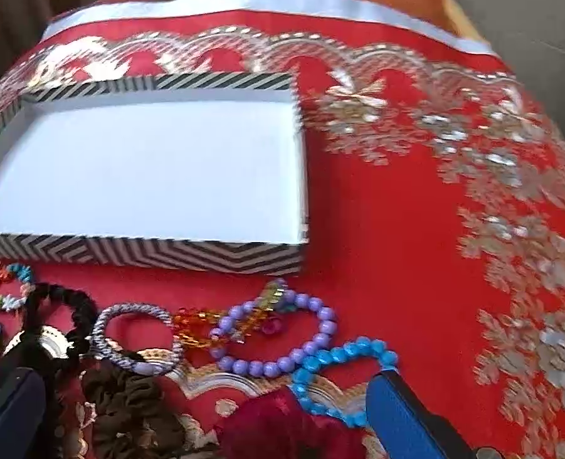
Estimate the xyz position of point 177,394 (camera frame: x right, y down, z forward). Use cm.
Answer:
(-6.1, 10.0, 21.2)

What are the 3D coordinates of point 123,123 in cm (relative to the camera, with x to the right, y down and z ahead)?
(-16.6, -11.8, 38.2)

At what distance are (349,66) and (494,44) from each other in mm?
564

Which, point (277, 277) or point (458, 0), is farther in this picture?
point (458, 0)

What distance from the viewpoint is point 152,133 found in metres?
0.371

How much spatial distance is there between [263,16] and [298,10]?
5.1cm

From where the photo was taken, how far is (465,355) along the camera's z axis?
240 mm

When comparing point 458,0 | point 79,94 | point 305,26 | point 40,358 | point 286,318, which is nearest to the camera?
point 40,358

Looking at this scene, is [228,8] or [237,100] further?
[228,8]

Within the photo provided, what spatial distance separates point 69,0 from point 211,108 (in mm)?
687

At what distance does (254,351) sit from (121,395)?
86mm

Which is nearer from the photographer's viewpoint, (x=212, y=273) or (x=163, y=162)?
(x=212, y=273)

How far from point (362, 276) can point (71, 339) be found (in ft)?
0.671

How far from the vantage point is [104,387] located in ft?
0.636

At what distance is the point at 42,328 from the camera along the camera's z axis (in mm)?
229

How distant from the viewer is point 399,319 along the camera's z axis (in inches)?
10.03

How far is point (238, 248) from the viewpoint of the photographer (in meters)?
0.243

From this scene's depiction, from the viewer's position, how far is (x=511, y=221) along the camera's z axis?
32.6cm

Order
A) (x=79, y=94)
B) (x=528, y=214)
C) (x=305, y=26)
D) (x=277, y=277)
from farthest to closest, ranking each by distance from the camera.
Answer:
(x=305, y=26), (x=79, y=94), (x=528, y=214), (x=277, y=277)

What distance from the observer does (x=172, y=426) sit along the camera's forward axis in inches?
7.34

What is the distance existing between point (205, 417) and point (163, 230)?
0.148m

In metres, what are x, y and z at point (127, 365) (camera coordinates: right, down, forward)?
(-0.086, 0.078, 0.198)

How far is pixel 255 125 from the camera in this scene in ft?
1.254
